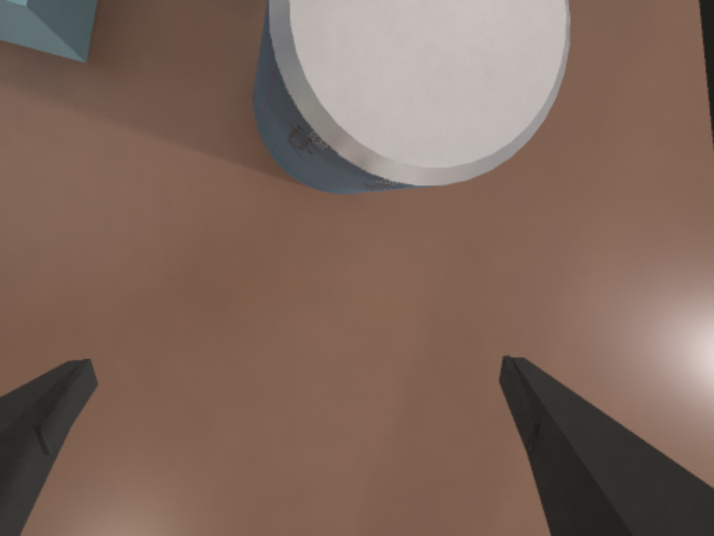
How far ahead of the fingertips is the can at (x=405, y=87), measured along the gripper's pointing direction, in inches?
Moving straight along its axis, the tool tip reaches the level of the can at (x=405, y=87) after 1.6 in.
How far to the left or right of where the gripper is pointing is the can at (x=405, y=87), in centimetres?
Lining my fingers up with the can at (x=405, y=87) takes a sideways move of 2.3 cm right.
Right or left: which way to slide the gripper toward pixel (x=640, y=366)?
To line up with pixel (x=640, y=366), the gripper must shift right.
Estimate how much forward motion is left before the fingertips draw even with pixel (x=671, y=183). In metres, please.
In the gripper's forward direction, the gap from the tips to pixel (x=671, y=183) measures 0.173 m.
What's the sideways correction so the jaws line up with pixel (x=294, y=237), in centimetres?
For the fingers to line up with pixel (x=294, y=237), the hand should shift 1.4 cm left.
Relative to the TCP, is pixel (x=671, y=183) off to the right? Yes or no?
Yes.
